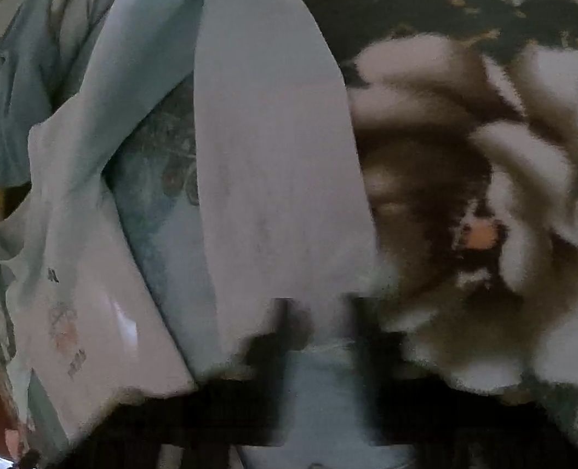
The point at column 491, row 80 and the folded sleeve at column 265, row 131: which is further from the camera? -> The folded sleeve at column 265, row 131.
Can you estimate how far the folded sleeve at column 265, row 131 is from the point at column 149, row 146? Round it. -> 10 cm.
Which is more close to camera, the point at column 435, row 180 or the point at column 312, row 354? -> The point at column 435, row 180.
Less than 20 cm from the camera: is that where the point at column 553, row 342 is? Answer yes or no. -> Yes.
